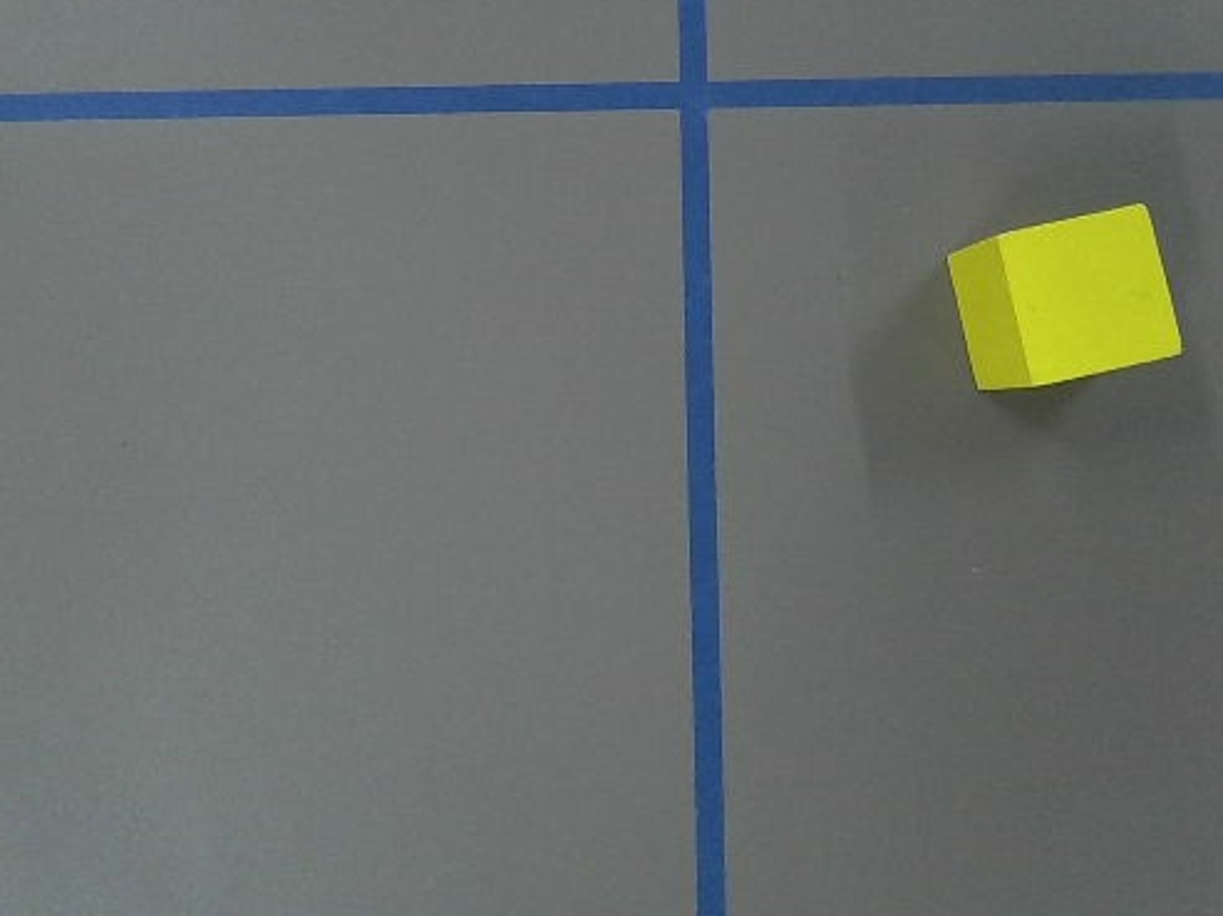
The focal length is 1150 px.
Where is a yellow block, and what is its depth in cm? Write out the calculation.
Position in the image: (1065, 296)
Edges: (962, 323), (1167, 277)
Size in pixels = √((1167 - 962)² + (323 - 277)²) = 210 px
True size ≈ 6.6 cm
Depth = focal length · true size / size in pixels = 1150 · 6.6 / 210 = 36.1 cm
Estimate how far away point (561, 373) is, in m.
0.416
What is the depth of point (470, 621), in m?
0.412
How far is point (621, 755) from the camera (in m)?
0.409
